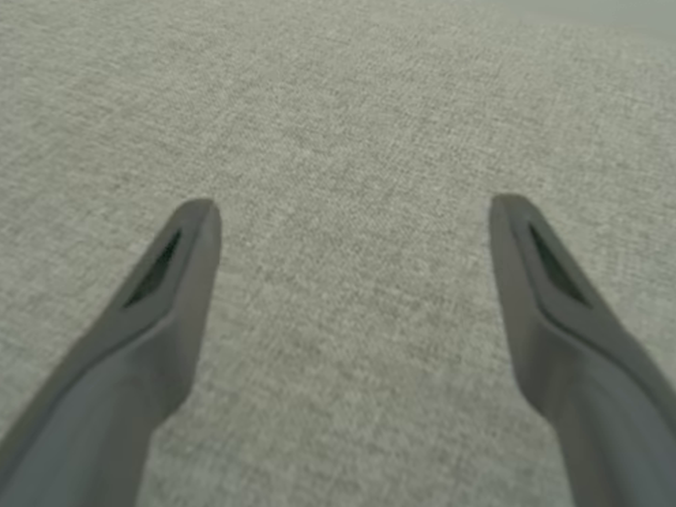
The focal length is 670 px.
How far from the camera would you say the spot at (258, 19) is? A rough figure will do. ~21 cm
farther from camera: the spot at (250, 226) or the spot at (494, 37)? the spot at (494, 37)
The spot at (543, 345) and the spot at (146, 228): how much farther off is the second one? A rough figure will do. ~5 cm
